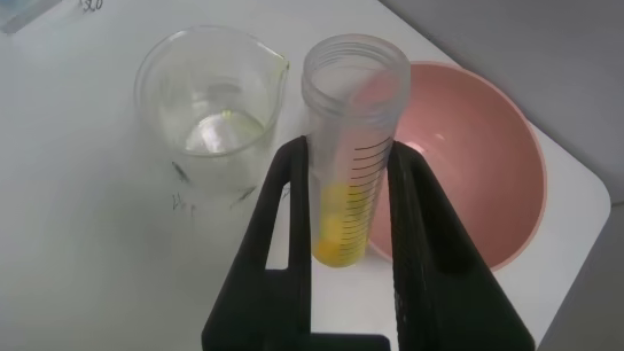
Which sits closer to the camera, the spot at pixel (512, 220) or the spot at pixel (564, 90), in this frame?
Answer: The spot at pixel (512, 220)
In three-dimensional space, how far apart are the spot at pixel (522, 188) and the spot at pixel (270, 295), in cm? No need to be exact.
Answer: 25 cm
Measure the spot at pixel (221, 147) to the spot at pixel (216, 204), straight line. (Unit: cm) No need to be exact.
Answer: 5 cm
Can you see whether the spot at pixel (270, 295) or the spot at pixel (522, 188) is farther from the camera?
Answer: The spot at pixel (522, 188)
